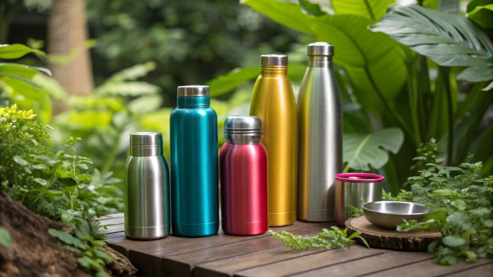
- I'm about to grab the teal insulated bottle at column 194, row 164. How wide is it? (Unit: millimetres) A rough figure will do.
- approximately 69 millimeters
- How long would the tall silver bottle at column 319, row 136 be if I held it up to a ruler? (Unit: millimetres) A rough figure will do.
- approximately 291 millimeters
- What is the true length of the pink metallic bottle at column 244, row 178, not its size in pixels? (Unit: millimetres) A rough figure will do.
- approximately 178 millimeters
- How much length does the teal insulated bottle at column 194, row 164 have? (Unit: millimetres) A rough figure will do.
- approximately 228 millimeters
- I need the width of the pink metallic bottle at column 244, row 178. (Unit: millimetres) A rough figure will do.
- approximately 69 millimeters
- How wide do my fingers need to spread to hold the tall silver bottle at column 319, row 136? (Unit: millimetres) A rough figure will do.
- approximately 70 millimeters
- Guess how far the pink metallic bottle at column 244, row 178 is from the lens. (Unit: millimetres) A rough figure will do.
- approximately 1175 millimeters
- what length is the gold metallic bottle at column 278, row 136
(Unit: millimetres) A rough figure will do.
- approximately 270 millimeters
